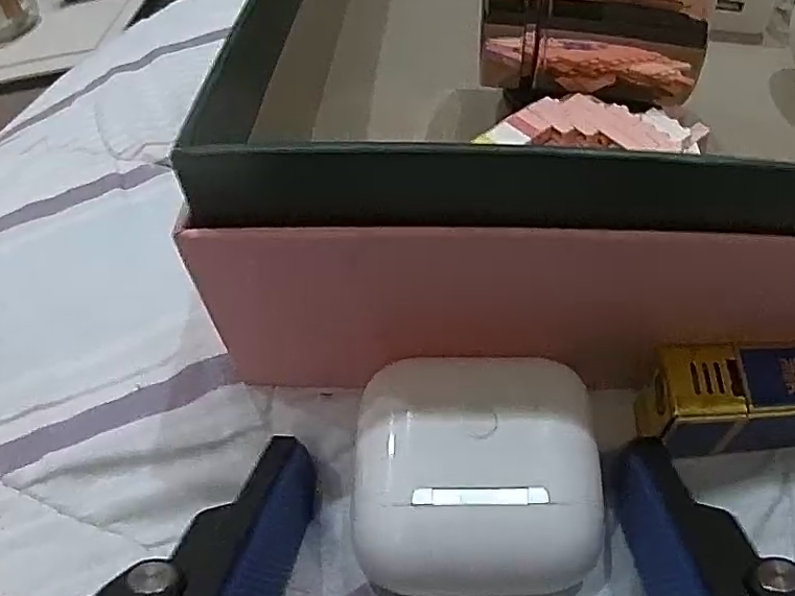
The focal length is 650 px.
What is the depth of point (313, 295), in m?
0.10
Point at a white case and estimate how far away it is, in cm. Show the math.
Position in the image: (476, 486)
Edge pixels: (355, 477), (600, 477)
Apparent span = 600 − 355 = 245 px
True span ≈ 3.9 cm
Distance from the camera = focal length × true span ÷ apparent span = 650 × 3.9 ÷ 245 = 10.3 cm
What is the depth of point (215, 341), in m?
0.13
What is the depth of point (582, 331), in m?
0.11
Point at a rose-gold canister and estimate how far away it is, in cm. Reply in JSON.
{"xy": [587, 6], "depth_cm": 13.0}
